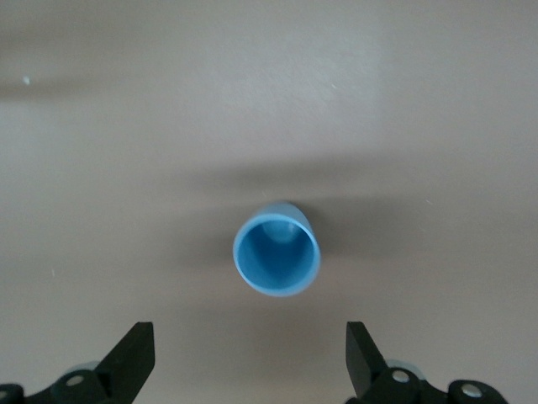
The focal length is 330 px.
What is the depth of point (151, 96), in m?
0.372
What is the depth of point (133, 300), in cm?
44.9
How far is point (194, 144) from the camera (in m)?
0.384
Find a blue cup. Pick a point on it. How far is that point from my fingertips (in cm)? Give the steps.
Where the fingertips would meet: pixel (251, 329), depth ≈ 16.4 cm
Blue cup: pixel (277, 256), depth ≈ 38.8 cm
Forward = object depth - fingertip depth = 38.8 - 16.4 = 22.4 cm
Right of the fingertips ≈ 1.8 cm
Down from the fingertips ≈ -0.2 cm
Distance = √(forward² + right² + down²) = √(22.4² + 1.8² + (-0.2)²) = 22.5 cm
